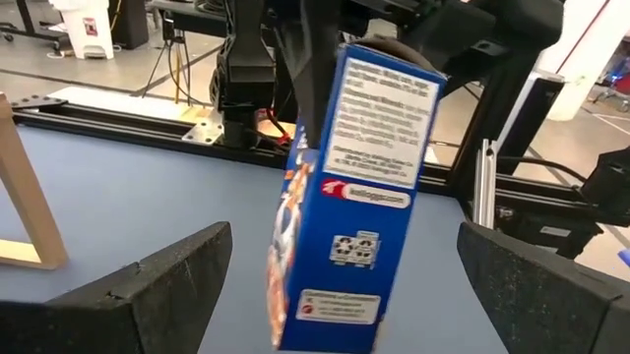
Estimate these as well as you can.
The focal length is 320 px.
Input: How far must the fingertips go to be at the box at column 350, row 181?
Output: 19 millimeters
